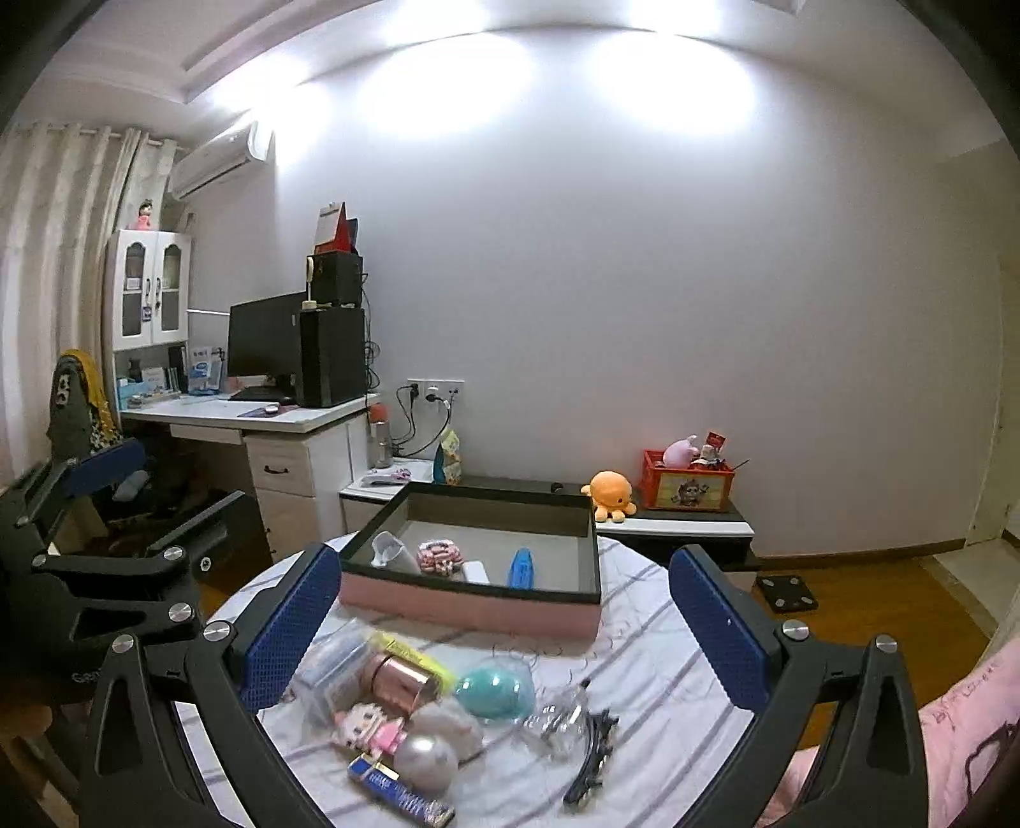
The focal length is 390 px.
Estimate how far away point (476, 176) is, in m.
1.335
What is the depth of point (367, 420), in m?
1.529
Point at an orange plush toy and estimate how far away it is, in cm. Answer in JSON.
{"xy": [607, 490], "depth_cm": 125.6}
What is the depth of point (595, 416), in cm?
149.7
